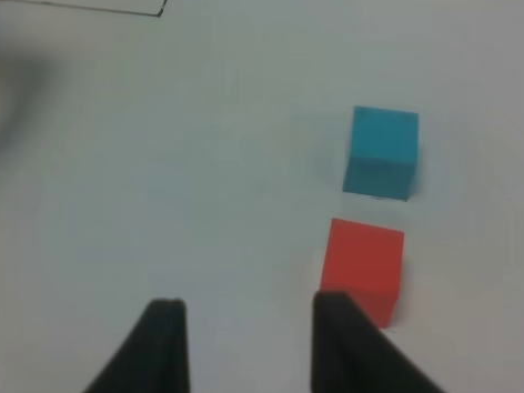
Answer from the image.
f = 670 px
how far sideways is the blue cube at (x=382, y=162) from the tool tip
I need it in centimetres.

9.6 cm to the right

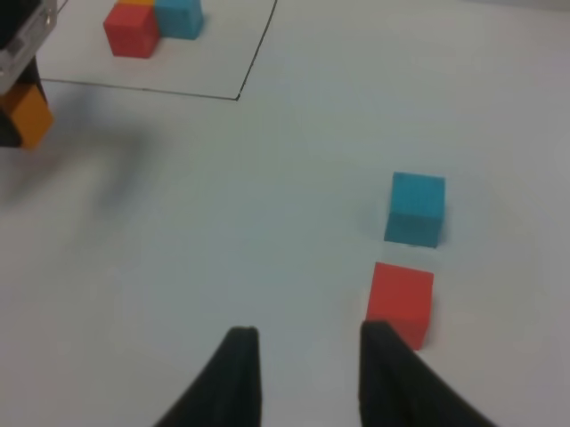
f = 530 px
how far sideways is the blue cube at (x=419, y=195) from the tool tip
I need it in centimetres.

10.0 cm to the right

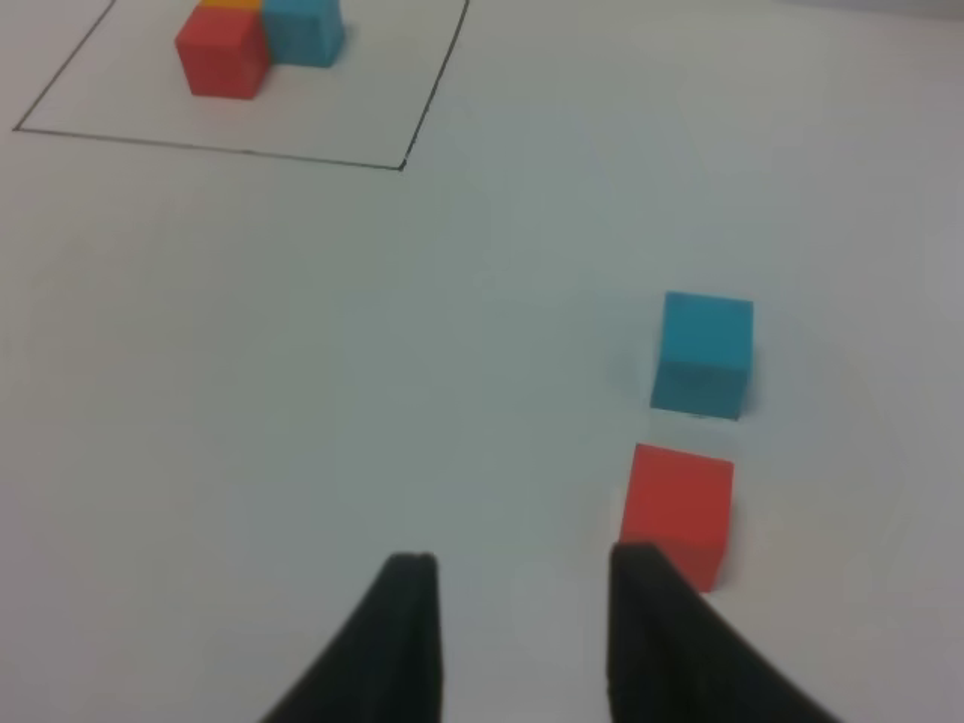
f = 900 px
how far sideways is the blue cube at (x=704, y=369) from the tool tip
I need it in centimetres.

9.6 cm to the right

